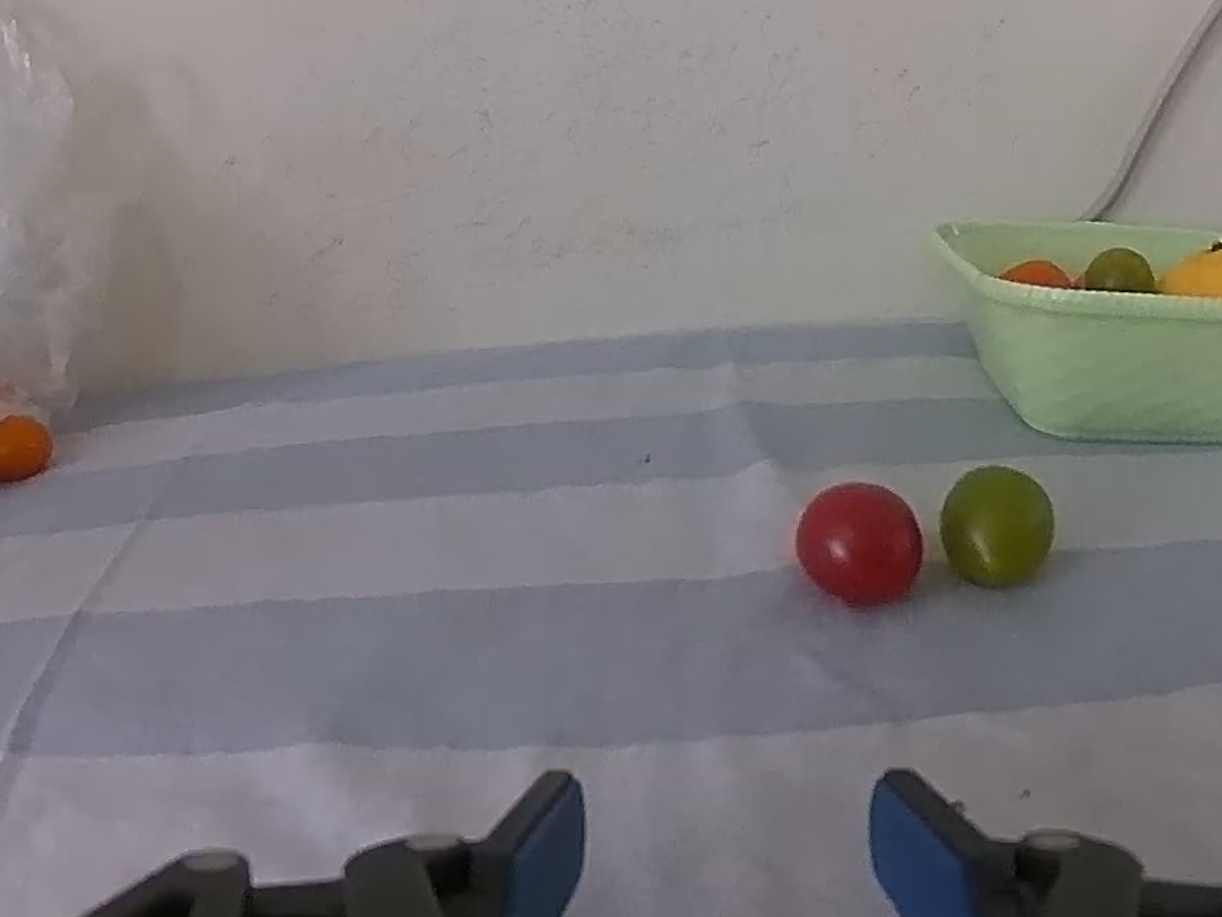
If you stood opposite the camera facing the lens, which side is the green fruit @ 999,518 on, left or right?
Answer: left
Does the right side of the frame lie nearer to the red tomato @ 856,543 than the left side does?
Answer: yes
